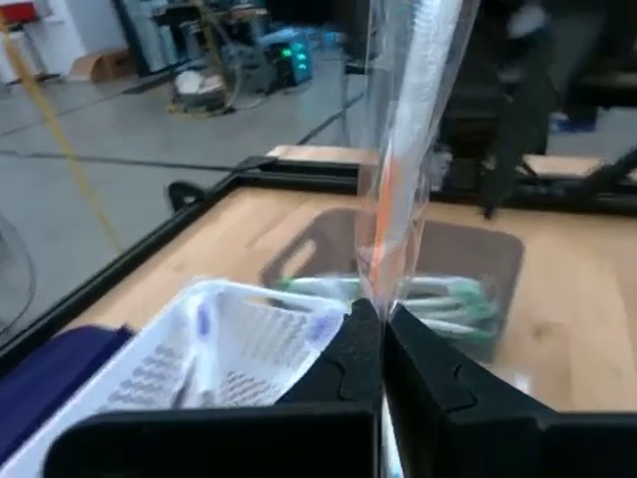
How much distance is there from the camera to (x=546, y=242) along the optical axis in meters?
0.477

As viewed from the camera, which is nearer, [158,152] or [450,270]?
[450,270]

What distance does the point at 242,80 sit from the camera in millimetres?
4753

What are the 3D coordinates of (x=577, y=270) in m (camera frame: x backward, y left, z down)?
(-0.431, -0.269, 0.032)

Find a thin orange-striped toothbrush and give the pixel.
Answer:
(405, 148)

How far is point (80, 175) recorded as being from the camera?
10.798ft

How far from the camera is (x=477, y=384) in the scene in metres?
0.064

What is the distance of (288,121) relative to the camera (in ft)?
12.655

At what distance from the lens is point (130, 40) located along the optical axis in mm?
5624

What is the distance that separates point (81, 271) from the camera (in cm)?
217.7

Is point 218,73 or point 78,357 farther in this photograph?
point 218,73

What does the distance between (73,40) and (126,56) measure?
0.721 meters

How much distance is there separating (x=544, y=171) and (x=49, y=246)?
2588mm

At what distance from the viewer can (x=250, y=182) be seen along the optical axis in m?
0.708

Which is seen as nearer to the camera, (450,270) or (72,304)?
(450,270)

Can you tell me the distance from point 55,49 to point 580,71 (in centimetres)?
735.1

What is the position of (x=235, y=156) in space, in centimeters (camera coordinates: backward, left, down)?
(-330.3, 62.6, -62.8)

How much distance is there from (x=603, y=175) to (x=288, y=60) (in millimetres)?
4685
